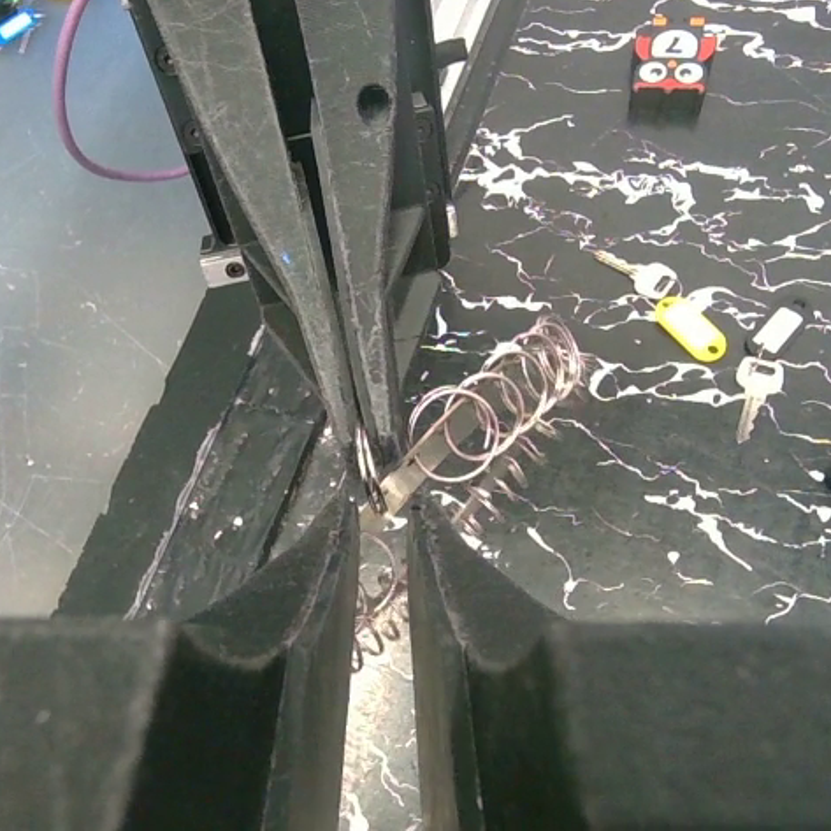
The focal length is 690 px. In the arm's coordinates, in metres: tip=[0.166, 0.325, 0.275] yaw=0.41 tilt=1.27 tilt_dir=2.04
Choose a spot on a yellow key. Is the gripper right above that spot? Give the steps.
Yellow key: at (682, 320)
Where the gripper would land: (472, 631)
Error right in the image ≈ 0.136 m
Error up in the image ≈ 0.177 m
Image right, in the arm's axes = (cos(yaw), sin(yaw)) = (cos(0.41), sin(0.41)) = (0.917, 0.399)
Image up, in the arm's axes = (-sin(yaw), cos(yaw)) = (-0.399, 0.917)
Move = error right × image right + error up × image up = 0.136 × (0.917, 0.399) + 0.177 × (-0.399, 0.917) = (0.054, 0.217) m
Target = tip + move = (0.166, 0.325) + (0.054, 0.217) = (0.220, 0.542) m
Length of the move = √(0.054² + 0.217²) = 0.224 m
Lined up (within 0.02 m)? 0.224 ≥ 0.02, so no
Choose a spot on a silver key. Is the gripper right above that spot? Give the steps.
Silver key: at (758, 375)
Where the gripper would land: (472, 631)
Error right in the image ≈ 0.174 m
Error up in the image ≈ 0.139 m
Image right, in the arm's axes = (cos(yaw), sin(yaw)) = (cos(0.41), sin(0.41)) = (0.917, 0.399)
Image up, in the arm's axes = (-sin(yaw), cos(yaw)) = (-0.399, 0.917)
Move = error right × image right + error up × image up = 0.174 × (0.917, 0.399) + 0.139 × (-0.399, 0.917) = (0.104, 0.197) m
Target = tip + move = (0.166, 0.325) + (0.104, 0.197) = (0.270, 0.522) m
Length of the move = √(0.104² + 0.197²) = 0.223 m
Lined up (within 0.02 m)? 0.223 ≥ 0.02, so no
